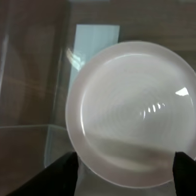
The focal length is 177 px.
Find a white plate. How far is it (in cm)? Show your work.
Location: (137, 111)
Edge pixels: (83, 162), (190, 67)
Apparent size = √((190 - 83)² + (162 - 67)²) = 143 px
Real size ≈ 18.7 cm
Distance = focal length · real size / apparent size = 177 · 18.7 / 143 = 23.1 cm
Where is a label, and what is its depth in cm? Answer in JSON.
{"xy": [94, 38], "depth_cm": 27.9}
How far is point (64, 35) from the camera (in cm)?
29.7
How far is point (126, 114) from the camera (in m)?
0.247
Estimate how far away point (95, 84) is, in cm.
25.7
